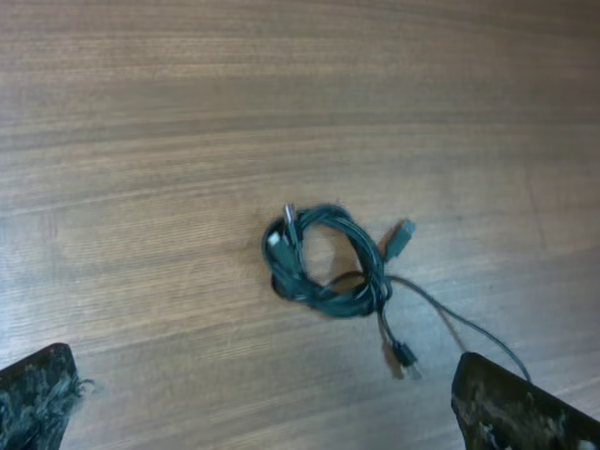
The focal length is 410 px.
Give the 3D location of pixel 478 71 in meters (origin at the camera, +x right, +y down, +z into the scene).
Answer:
(0.193, -0.167, 0.454)

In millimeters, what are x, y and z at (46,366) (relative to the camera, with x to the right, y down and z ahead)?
(-52, 29, 79)

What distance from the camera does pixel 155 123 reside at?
31.9cm

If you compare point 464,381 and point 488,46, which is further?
point 488,46

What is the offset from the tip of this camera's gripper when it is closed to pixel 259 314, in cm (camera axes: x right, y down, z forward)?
(-2.4, 3.5, 21.5)

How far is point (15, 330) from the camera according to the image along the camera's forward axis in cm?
25.3

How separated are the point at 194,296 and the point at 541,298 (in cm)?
33.0

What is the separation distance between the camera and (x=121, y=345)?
0.892ft

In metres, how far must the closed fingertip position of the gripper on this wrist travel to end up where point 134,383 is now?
0.217

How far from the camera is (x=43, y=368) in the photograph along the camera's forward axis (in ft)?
0.255

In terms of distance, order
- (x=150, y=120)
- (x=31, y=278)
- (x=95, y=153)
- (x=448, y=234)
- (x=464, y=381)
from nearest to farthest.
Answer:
(x=464, y=381) → (x=31, y=278) → (x=95, y=153) → (x=150, y=120) → (x=448, y=234)

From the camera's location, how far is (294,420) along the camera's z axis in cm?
29.9

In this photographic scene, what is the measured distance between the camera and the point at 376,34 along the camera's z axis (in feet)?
1.376

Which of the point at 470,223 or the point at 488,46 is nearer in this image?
the point at 470,223

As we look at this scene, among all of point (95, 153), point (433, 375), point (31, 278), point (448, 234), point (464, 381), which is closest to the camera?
point (464, 381)

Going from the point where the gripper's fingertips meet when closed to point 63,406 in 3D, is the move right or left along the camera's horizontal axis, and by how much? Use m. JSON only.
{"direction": "left", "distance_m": 0.045}

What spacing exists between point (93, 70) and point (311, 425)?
325 mm

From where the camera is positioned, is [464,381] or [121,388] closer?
[464,381]

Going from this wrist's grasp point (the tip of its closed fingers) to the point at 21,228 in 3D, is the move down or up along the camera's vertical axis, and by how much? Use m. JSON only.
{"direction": "up", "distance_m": 0.032}

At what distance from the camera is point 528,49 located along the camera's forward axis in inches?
19.29

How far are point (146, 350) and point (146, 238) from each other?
3.19 inches

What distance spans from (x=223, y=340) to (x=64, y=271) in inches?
4.82

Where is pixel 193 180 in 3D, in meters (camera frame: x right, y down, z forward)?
(-0.085, -0.035, 0.318)

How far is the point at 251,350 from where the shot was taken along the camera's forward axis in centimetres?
30.1

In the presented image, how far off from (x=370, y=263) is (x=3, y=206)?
0.895 feet

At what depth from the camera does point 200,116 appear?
0.333 meters

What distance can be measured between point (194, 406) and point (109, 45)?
0.291 metres
